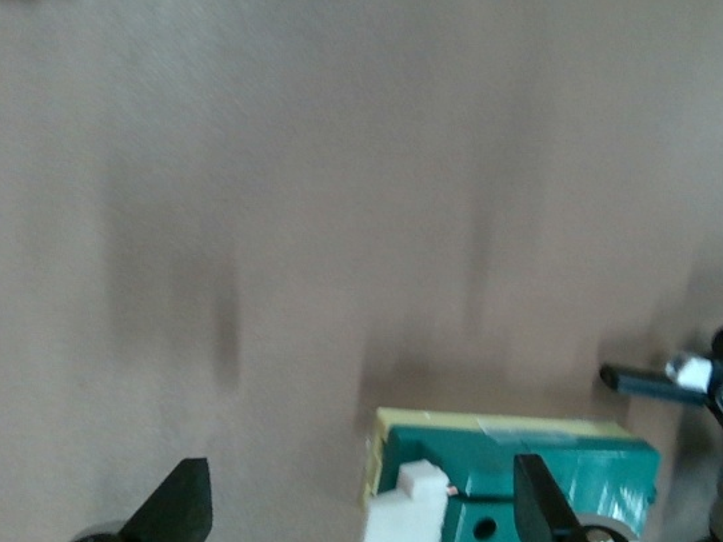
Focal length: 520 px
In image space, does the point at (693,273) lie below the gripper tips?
No.

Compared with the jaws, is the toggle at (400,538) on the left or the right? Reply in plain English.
Right.

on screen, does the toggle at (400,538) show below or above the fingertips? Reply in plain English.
The toggle at (400,538) appears below the fingertips in the image.

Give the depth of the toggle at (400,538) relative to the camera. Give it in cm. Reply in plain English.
16.7 cm or so.

